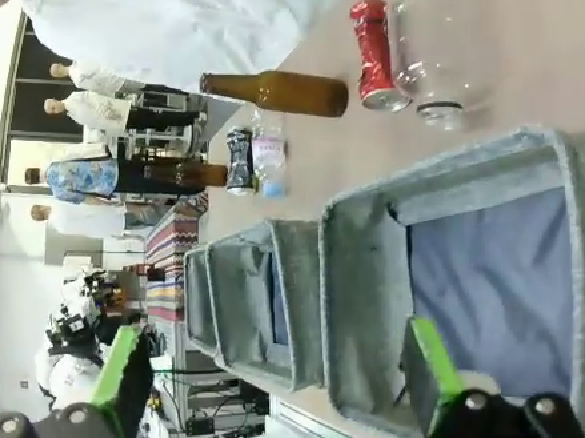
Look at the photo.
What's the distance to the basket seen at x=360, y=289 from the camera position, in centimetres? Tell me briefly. The depth is 49.7 cm.
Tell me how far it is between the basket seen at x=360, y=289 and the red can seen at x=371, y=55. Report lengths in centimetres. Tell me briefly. About 25.1 cm.
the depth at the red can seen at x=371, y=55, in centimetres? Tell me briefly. Estimated at 49.4 cm.
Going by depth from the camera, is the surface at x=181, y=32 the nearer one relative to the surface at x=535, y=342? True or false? False.
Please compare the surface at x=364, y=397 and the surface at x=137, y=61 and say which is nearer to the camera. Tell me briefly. That would be the surface at x=364, y=397.
